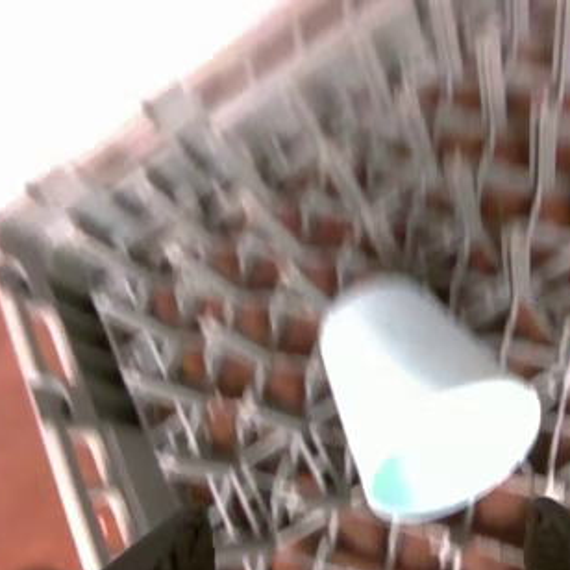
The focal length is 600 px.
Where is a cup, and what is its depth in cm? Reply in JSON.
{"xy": [441, 415], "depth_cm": 22.5}
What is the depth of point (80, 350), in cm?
39.7
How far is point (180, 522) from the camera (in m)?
0.084
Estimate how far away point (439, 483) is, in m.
0.241
